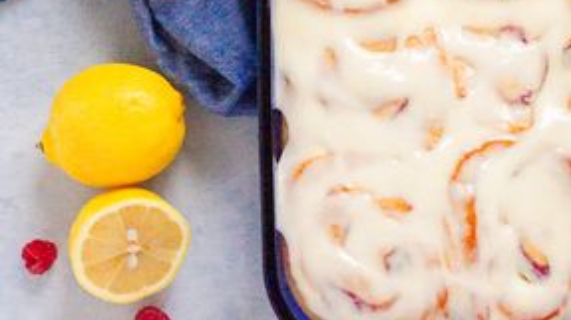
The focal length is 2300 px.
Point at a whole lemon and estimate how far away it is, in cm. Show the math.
Position in the image: (114, 126)
Opposite edges: (40, 146), (182, 108)
Size in pixels = √((182 − 40)² + (146 − 108)²) = 147 px
True size ≈ 7.1 cm
Distance from the camera = focal length × true size ÷ size in pixels = 2300 × 7.1 ÷ 147 = 111.1 cm
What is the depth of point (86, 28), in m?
1.17
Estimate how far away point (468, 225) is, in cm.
105.6
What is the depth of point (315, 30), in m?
1.06
